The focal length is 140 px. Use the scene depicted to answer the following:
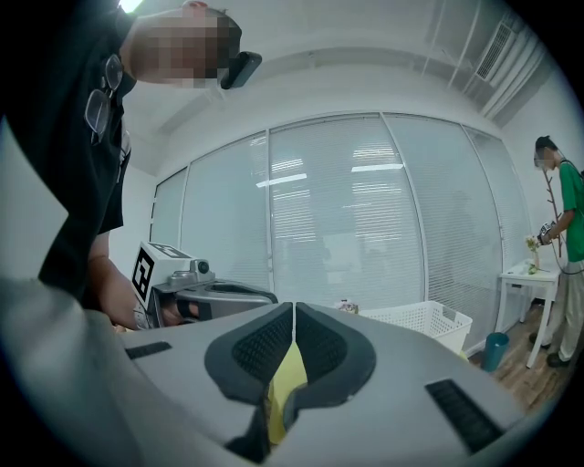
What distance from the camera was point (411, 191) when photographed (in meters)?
0.822

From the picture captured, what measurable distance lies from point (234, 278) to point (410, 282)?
1334 millimetres

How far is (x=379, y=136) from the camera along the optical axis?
943mm

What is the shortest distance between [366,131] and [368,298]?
1355 mm

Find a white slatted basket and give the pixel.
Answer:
(422,321)

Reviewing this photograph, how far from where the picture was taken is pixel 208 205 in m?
1.243

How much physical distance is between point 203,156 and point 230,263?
1360 mm

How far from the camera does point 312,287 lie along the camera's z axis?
0.913m

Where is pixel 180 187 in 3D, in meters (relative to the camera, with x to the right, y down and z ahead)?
(-1.467, -0.579, 1.459)

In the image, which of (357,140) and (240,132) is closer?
(357,140)

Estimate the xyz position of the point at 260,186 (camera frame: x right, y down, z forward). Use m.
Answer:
(-0.273, -0.382, 1.115)

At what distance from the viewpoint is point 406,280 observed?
0.768 metres

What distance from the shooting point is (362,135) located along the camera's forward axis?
979 mm

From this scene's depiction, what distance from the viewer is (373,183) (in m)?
0.910

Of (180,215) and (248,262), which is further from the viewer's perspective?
(180,215)

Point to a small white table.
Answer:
(546, 276)

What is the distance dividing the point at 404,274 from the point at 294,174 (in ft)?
3.636

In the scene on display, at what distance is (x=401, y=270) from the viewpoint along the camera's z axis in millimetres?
788

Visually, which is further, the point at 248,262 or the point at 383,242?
the point at 248,262
